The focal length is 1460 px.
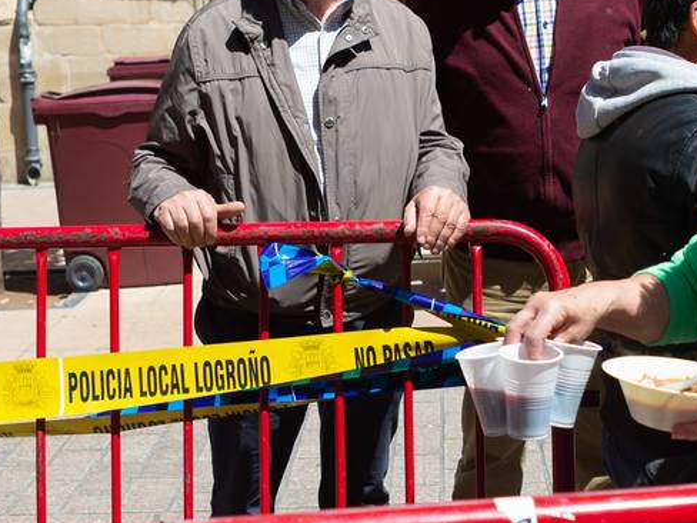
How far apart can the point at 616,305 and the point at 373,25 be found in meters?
1.32

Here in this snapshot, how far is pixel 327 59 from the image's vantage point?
359 centimetres

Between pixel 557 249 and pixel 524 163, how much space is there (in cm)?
26

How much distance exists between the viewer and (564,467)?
3208mm

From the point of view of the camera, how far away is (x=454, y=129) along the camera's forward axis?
4.22 metres

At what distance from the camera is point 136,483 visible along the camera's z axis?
18.4 feet

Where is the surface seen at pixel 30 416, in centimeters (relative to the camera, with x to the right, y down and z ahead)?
(-76, 37, 345)

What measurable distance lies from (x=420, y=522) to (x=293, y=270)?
1.78m

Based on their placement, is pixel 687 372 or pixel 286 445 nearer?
pixel 687 372

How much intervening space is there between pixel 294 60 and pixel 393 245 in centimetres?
52

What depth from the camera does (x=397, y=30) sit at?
3.73m

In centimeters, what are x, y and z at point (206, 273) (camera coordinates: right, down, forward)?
(-35, 3, 360)

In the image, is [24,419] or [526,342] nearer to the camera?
[526,342]

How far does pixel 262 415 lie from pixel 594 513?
1.80 meters

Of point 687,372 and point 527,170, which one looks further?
point 527,170

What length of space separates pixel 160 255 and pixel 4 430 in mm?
5566

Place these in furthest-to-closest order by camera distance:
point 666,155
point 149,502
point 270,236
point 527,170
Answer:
point 149,502
point 527,170
point 270,236
point 666,155

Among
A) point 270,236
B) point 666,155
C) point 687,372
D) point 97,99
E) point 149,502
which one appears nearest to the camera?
point 687,372

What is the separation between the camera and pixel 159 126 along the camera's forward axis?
11.9 feet

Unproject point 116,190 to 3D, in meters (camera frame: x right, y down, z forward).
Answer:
(-1.44, -0.44, 9.01)

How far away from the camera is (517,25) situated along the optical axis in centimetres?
416

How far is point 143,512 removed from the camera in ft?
17.3

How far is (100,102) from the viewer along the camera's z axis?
889 centimetres
